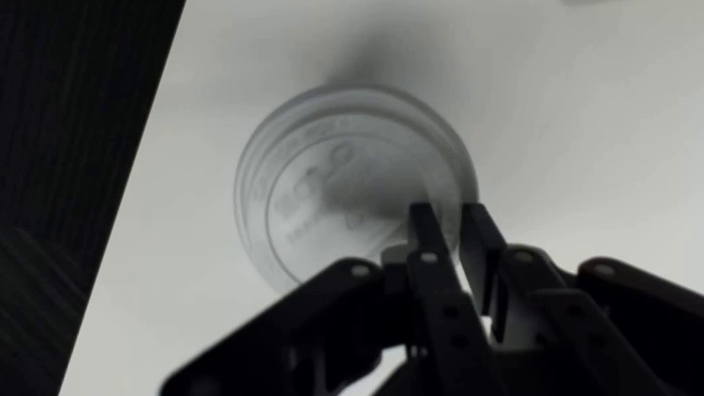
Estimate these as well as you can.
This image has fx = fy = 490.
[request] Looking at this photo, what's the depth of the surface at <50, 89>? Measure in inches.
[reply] The depth is 41.3 inches.
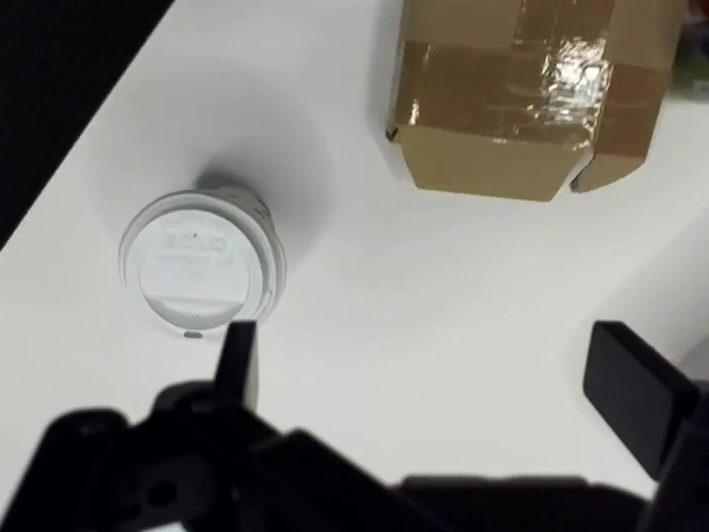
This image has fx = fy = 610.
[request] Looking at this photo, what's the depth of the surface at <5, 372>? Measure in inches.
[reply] The depth is 18.2 inches.
